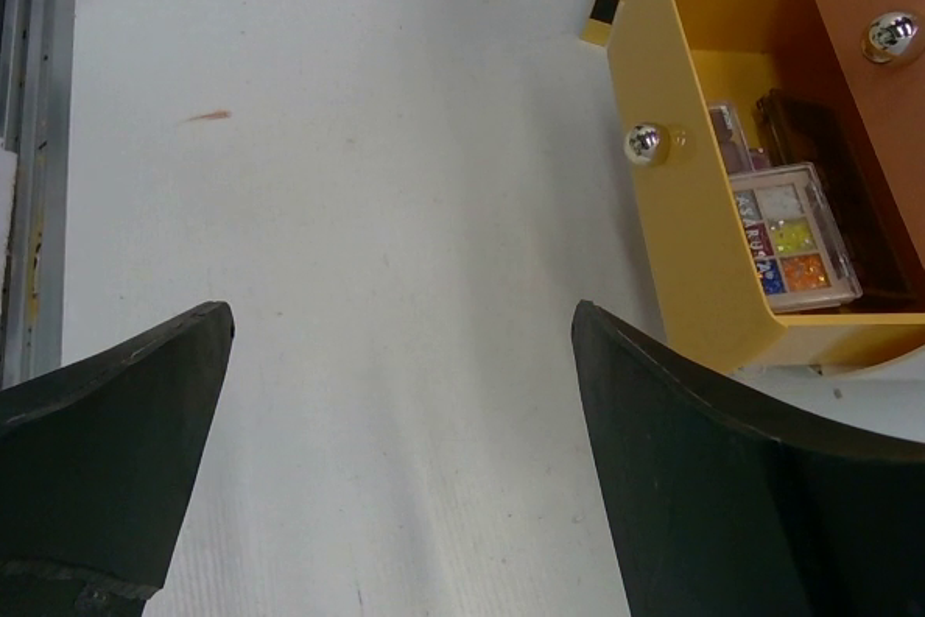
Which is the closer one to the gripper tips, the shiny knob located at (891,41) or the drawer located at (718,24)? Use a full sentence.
Weighing the shiny knob located at (891,41) against the drawer located at (718,24), the one closer to the hand is the shiny knob.
